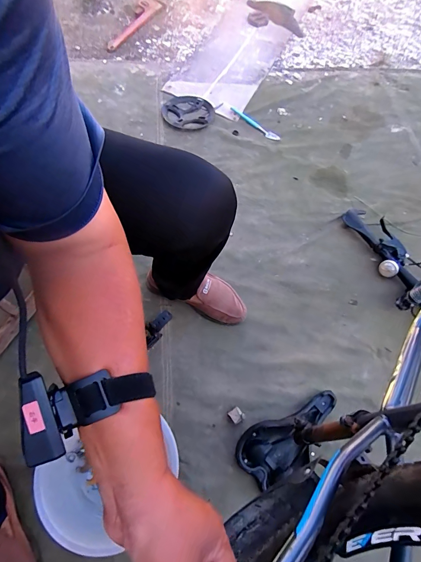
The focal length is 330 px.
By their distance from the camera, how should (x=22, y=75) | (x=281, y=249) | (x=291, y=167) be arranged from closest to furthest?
(x=22, y=75) → (x=281, y=249) → (x=291, y=167)

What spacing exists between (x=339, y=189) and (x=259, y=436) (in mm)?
769

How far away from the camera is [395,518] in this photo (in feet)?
1.057

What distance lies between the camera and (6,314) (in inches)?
29.22

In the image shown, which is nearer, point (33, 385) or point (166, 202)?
point (33, 385)

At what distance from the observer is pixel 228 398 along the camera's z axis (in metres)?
0.742

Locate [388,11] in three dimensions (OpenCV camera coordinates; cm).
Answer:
(82.8, -125.5, 156.2)

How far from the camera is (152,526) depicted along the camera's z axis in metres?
0.240

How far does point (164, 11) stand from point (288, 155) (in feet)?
3.191

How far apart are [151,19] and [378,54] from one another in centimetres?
96.8

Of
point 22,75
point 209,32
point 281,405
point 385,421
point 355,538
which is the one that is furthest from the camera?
point 209,32

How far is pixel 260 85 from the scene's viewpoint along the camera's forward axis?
4.083ft

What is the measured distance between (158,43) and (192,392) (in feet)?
4.472

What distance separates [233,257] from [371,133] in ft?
2.395

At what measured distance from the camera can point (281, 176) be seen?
104.0 cm

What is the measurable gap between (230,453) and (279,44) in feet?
5.073

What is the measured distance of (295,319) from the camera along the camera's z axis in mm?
841

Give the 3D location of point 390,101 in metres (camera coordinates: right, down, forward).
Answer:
(0.679, -0.677, 1.263)

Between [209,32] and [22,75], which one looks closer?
[22,75]

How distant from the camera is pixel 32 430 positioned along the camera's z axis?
255 mm

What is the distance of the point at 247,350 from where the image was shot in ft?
2.618

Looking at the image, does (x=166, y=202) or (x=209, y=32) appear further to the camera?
(x=209, y=32)

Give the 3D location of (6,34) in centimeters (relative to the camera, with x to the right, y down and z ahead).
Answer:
(-9.2, -11.1, 14.4)
